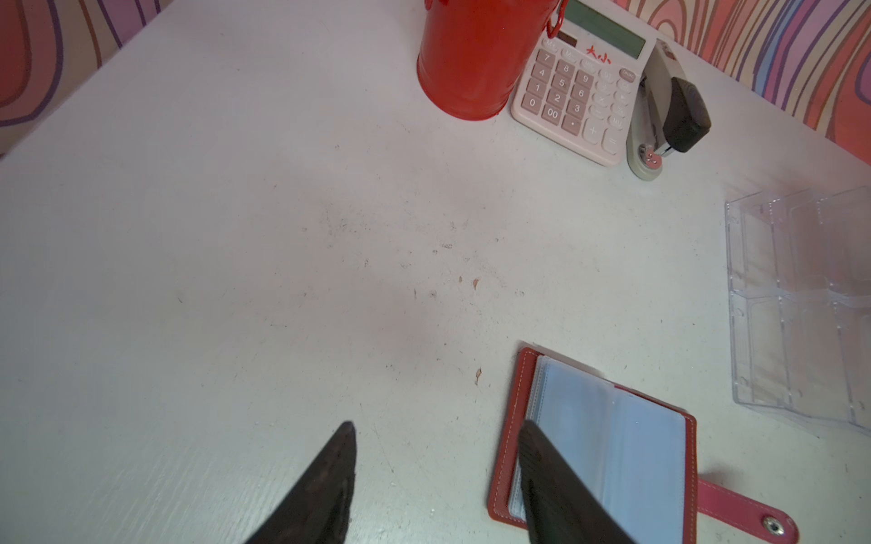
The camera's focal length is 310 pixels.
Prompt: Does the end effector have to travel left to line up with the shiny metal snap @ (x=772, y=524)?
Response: no

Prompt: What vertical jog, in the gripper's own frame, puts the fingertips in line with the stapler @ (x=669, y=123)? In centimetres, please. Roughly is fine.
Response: 7 centimetres up

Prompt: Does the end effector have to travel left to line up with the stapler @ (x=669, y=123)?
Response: no

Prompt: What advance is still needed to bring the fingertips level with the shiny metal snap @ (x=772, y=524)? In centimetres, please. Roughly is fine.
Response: 5 centimetres

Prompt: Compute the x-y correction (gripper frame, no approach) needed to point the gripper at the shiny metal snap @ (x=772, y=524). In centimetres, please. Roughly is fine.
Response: 23 centimetres right; 16 centimetres down

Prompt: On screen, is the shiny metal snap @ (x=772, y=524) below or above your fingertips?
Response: below

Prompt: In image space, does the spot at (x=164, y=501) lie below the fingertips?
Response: yes

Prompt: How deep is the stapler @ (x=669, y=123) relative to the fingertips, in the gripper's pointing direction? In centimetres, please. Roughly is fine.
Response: 24 centimetres

